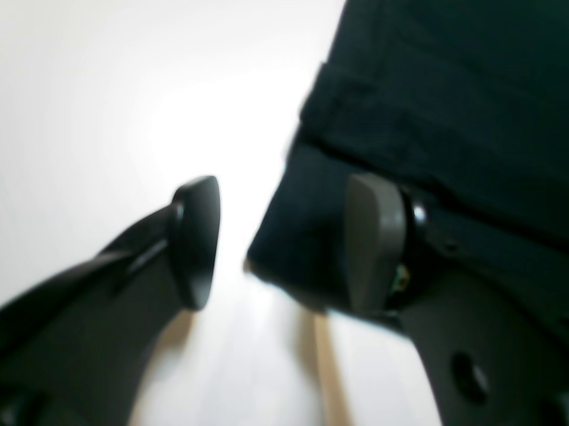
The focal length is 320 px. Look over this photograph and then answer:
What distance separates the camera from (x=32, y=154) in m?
0.160

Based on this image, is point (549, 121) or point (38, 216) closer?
point (38, 216)

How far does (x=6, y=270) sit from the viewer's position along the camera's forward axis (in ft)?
0.452

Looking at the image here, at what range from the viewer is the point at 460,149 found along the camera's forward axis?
194 mm

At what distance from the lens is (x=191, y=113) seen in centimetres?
18.2

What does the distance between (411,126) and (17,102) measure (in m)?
0.219

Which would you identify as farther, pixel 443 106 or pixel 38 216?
pixel 443 106

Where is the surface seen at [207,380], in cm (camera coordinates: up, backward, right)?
(-6.9, -13.2, -3.2)

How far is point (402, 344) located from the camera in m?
0.149

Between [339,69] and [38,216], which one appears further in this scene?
[339,69]

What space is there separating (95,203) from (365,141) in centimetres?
14.5

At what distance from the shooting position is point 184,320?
14.0cm

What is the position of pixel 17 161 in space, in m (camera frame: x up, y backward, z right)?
(0.025, -0.157, -0.131)

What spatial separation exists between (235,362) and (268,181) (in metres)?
0.089

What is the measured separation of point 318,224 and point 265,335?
0.195ft

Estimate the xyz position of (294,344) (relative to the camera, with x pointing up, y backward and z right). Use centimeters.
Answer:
(-5.8, -14.2, 0.5)

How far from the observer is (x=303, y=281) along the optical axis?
154 mm

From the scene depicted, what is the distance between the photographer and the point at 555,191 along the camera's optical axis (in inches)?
7.62

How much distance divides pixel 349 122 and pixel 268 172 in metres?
0.057

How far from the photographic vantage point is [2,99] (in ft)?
0.555

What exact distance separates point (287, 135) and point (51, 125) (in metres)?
0.124
